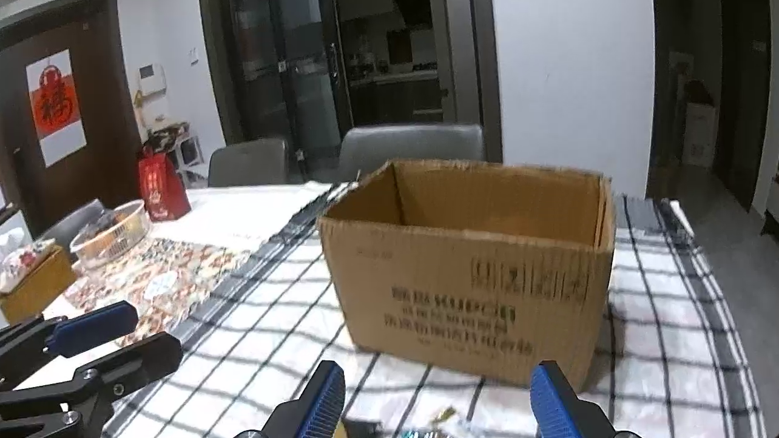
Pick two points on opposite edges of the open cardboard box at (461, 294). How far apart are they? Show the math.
Physical size ≈ 20.7 cm
Edges: (456, 371), (471, 161)
Size in pixels = √((471 - 456)² + (371 - 161)²) = 211 px
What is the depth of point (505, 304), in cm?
26.5
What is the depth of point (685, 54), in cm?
244.0
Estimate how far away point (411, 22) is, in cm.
324.3
